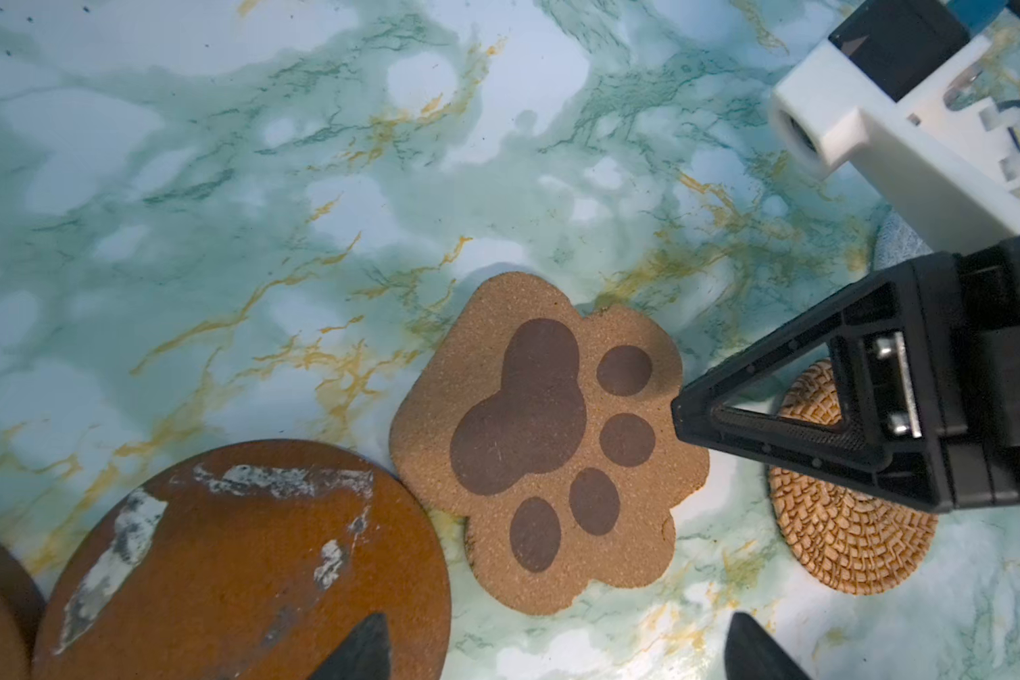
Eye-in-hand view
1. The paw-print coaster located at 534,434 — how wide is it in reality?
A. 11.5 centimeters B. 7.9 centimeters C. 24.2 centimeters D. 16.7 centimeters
A.
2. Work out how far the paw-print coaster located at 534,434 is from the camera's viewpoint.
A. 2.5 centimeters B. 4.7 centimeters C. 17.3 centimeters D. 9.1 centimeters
C.
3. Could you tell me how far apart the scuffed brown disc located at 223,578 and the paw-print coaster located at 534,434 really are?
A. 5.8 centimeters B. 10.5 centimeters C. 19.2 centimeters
B.
